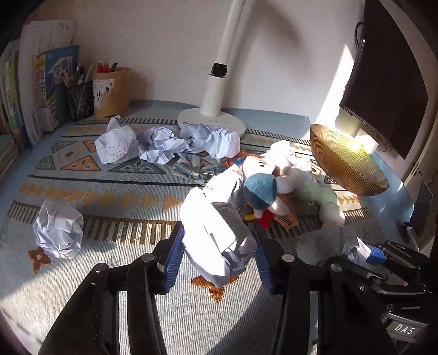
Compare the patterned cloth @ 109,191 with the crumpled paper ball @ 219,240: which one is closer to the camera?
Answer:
the crumpled paper ball
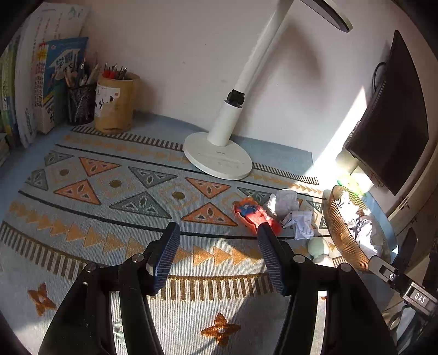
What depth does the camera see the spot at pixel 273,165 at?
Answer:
44.7 centimetres
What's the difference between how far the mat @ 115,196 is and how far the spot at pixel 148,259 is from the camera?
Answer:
12.6 centimetres
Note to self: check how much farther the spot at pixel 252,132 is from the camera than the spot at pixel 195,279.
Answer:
28.4 centimetres
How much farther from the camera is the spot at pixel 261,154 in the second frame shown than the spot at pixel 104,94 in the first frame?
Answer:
18.6 centimetres
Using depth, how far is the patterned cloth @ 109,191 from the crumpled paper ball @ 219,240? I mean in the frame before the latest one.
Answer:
16.5 centimetres
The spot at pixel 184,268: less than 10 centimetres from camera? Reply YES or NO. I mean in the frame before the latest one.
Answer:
NO
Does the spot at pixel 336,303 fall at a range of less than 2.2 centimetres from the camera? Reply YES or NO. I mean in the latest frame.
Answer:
NO
